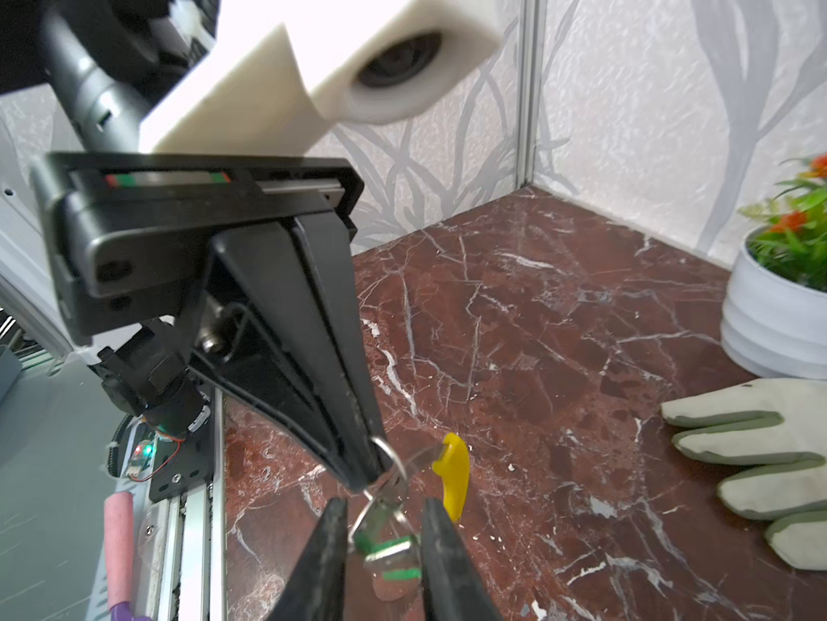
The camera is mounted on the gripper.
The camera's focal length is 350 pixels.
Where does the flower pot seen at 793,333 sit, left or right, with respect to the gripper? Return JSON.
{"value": "right"}
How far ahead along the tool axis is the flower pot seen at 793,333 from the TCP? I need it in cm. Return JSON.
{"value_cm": 20.8}
